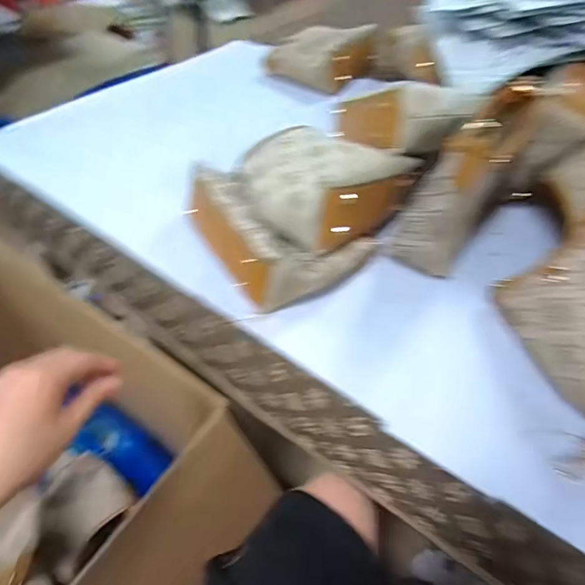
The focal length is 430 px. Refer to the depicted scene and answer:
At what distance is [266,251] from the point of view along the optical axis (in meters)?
0.416

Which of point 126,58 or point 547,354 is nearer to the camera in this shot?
point 547,354

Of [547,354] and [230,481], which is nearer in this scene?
[547,354]

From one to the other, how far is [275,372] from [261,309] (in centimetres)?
6.5

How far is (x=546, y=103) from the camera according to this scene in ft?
1.546

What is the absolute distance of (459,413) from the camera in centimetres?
40.6

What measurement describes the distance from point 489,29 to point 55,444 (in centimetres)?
66.6

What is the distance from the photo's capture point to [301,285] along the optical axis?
0.444 m

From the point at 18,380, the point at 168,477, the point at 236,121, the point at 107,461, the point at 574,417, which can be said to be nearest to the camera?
the point at 18,380

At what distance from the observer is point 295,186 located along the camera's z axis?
1.376 feet

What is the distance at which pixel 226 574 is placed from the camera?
16.84 inches

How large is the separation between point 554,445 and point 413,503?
0.438 feet

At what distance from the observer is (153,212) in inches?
26.40

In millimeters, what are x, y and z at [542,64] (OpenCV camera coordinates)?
(311, -283, 537)

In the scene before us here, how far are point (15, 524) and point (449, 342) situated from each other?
706 millimetres

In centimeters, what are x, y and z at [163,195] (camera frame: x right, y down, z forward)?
(-20.6, -15.4, 68.8)

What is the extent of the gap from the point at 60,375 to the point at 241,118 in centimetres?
57.7

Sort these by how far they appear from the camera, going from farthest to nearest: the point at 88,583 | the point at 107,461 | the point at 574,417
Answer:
1. the point at 107,461
2. the point at 88,583
3. the point at 574,417

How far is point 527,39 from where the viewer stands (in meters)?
0.538

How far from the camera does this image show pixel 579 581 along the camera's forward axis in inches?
12.77

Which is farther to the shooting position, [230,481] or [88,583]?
[230,481]

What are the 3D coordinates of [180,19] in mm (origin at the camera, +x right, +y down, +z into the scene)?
(-576, -1403, 2223)

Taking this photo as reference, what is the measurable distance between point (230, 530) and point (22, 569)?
0.381 m
